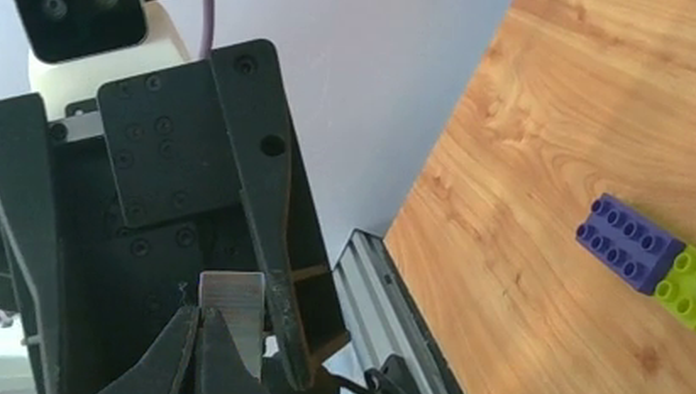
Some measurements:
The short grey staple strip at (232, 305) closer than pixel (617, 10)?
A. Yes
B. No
A.
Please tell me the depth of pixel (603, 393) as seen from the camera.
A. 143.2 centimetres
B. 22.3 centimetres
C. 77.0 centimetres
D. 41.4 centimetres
D.
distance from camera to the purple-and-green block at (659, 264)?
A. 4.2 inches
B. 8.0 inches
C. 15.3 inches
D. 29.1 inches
C.
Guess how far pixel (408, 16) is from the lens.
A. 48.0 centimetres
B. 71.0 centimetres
B.
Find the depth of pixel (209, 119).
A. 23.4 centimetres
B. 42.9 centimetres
A.
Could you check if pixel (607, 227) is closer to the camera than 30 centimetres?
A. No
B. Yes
A.
